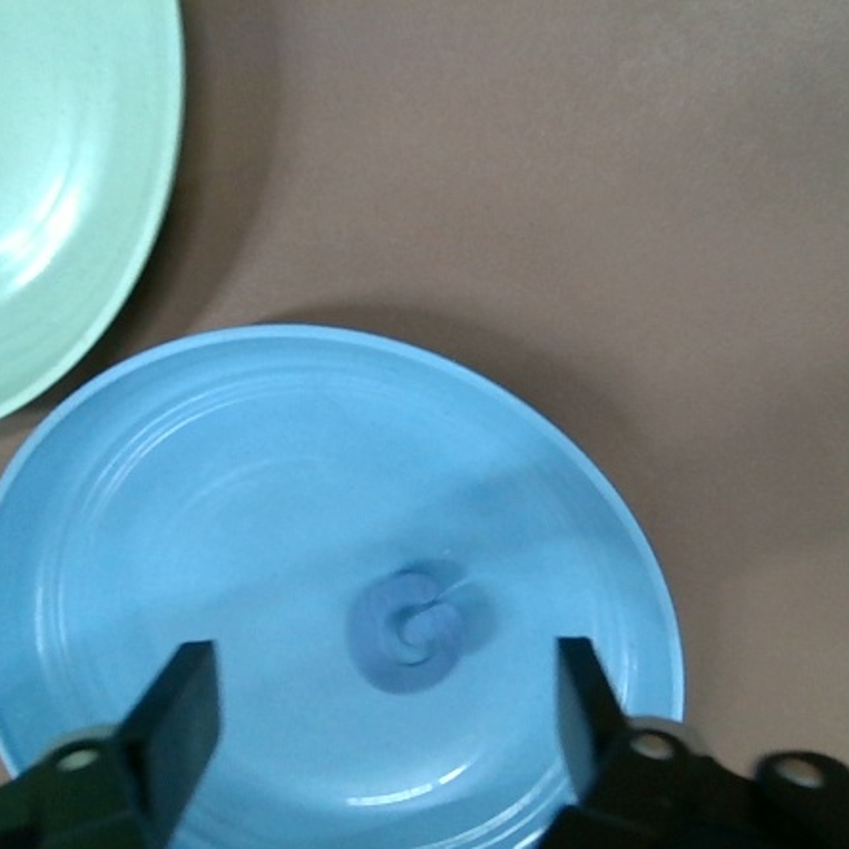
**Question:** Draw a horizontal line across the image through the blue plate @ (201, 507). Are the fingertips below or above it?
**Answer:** below

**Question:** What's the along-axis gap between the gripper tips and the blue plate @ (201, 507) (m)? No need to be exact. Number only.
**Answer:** 0.06

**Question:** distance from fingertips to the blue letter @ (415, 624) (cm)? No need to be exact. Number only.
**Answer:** 6

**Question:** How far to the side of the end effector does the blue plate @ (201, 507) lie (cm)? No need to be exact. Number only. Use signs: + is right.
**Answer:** -6

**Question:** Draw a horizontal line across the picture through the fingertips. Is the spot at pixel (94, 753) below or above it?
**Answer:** below

